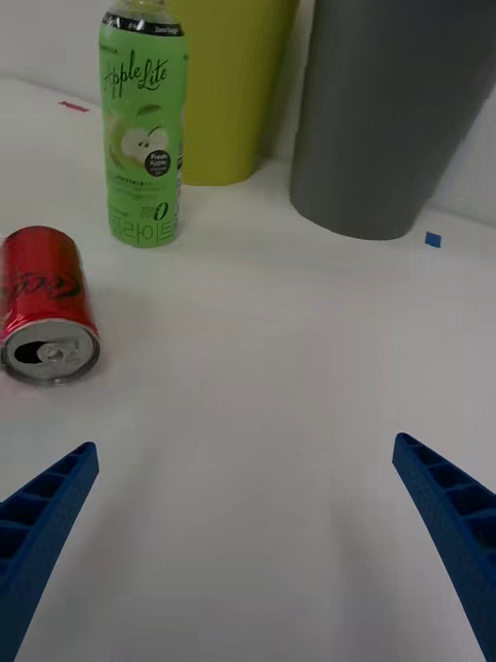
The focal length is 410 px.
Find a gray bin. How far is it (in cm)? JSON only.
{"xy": [388, 114], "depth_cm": 36.2}
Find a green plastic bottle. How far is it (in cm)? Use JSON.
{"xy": [144, 133], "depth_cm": 30.2}
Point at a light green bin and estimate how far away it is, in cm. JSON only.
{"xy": [222, 92], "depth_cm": 41.6}
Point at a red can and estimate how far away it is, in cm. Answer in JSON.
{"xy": [47, 305], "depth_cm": 21.8}
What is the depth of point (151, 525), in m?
0.195
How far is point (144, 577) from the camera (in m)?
0.178
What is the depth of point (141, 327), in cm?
29.3
